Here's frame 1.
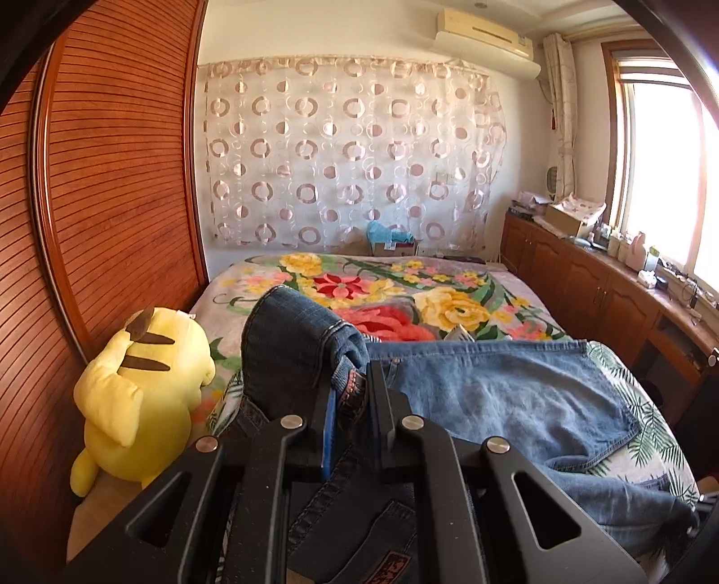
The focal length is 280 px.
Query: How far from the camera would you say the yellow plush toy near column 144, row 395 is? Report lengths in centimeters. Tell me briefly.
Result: Close to 33.1 cm.
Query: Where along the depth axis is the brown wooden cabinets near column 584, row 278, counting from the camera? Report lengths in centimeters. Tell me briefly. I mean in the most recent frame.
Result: 114.0 cm or so.
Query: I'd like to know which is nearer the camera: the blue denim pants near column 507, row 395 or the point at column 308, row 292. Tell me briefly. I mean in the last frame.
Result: The blue denim pants near column 507, row 395 sits closer.
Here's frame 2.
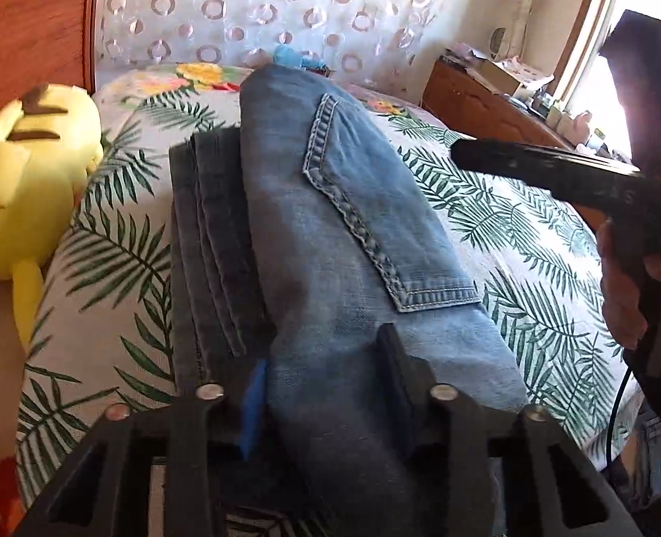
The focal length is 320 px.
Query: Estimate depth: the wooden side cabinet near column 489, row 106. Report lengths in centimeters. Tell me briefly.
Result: It's 147.3 cm away.
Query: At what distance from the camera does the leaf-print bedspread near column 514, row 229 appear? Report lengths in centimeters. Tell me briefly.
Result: Roughly 30.7 cm.
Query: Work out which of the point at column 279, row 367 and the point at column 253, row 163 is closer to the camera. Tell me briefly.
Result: Going with the point at column 279, row 367.
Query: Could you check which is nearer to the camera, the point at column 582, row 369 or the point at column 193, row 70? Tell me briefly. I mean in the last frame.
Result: The point at column 582, row 369 is nearer.
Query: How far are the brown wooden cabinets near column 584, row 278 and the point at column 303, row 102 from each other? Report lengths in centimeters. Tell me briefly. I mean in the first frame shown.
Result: Somewhere around 200.3 cm.
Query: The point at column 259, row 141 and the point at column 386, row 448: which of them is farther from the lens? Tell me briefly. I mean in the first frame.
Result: The point at column 259, row 141 is the more distant one.
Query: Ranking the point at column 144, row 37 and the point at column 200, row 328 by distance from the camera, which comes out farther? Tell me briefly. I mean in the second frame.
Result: the point at column 144, row 37
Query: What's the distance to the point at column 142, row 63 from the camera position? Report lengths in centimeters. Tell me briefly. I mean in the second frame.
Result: The depth is 137.4 cm.
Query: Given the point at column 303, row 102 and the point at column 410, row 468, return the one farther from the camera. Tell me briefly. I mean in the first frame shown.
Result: I'd go with the point at column 303, row 102.
